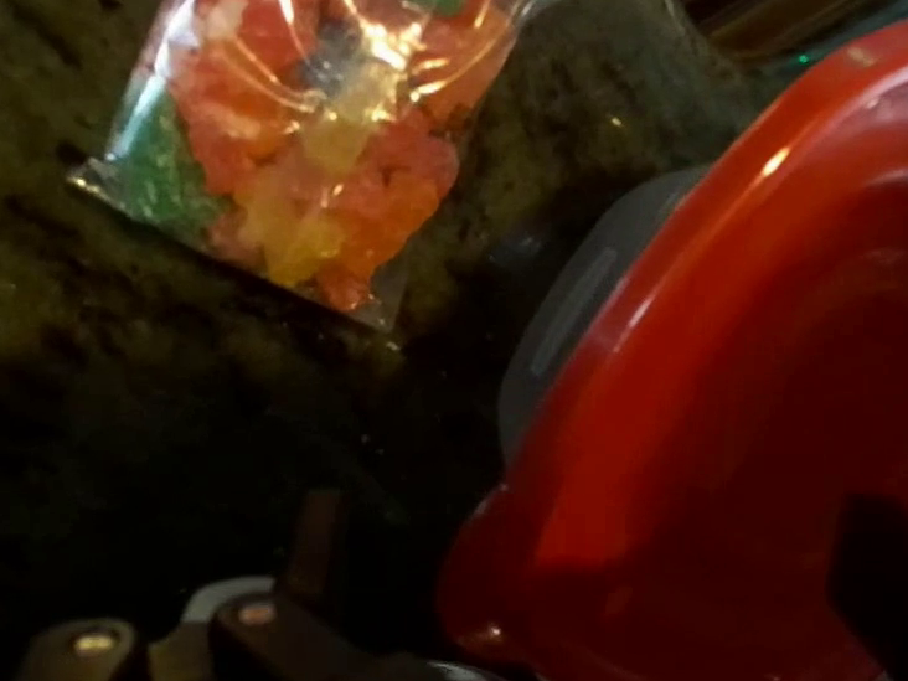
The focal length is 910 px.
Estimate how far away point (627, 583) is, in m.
0.190
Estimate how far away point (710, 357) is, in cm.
16.9
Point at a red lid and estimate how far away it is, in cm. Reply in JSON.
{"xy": [804, 351], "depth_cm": 18.4}
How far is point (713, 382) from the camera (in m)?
0.174
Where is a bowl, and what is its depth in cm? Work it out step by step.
Pixel: (562, 311)
Edge pixels: (498, 421), (665, 174)
Apparent span = √((665 - 498)² + (421 - 174)²) = 298 px
Physical span ≈ 8.6 cm
Depth = focal length · physical span / apparent span = 910 · 8.6 / 298 = 26.3 cm
